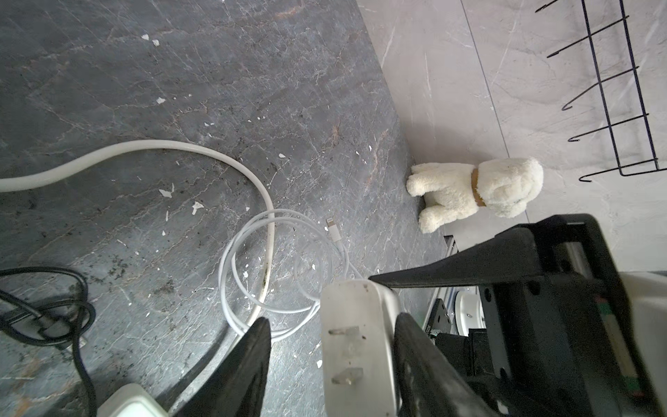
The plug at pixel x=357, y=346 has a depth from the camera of 8.0 centimeters.
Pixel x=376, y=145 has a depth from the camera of 45.8 centimeters.
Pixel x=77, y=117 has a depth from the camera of 16.0 centimeters.
